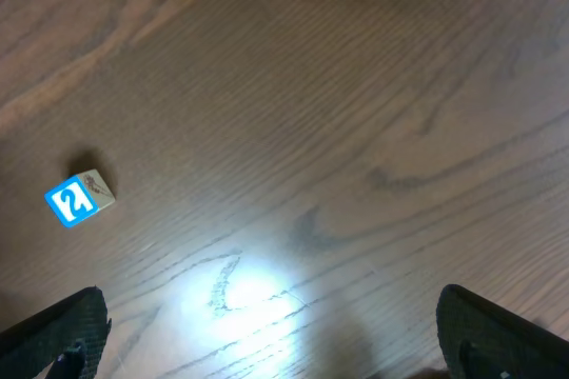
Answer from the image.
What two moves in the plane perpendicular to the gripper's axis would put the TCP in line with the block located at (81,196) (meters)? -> left 0.133 / down 0.035
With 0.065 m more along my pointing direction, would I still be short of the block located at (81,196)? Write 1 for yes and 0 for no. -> 1
